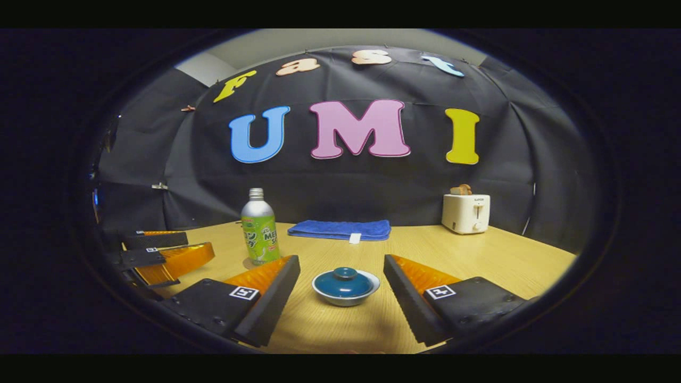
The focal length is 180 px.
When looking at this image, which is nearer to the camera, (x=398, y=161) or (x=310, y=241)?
(x=310, y=241)

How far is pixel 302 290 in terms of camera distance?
0.732 ft

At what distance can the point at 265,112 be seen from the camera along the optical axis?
0.594 meters

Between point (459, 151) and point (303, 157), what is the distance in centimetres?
63.8

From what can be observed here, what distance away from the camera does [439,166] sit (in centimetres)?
58.3

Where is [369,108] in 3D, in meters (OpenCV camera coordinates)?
(0.108, -0.387, 0.570)

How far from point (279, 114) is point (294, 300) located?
0.721 m

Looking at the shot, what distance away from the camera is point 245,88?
584 millimetres

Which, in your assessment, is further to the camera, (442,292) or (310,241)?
(310,241)

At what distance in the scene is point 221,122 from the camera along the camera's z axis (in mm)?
599

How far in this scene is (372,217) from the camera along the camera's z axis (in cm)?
68.6

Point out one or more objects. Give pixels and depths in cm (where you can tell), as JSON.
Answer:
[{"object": "folded blue towel", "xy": [341, 229], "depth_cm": 59.8}, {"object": "wooden table", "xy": [479, 260]}, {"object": "white toaster", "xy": [466, 213], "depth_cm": 44.3}]

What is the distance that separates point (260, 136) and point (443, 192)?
0.818 m

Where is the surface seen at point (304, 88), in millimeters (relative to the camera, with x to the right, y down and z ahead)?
(-167, -545, 590)

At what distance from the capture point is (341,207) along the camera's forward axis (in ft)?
2.260

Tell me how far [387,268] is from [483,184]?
0.715 metres

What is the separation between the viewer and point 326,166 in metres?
0.650
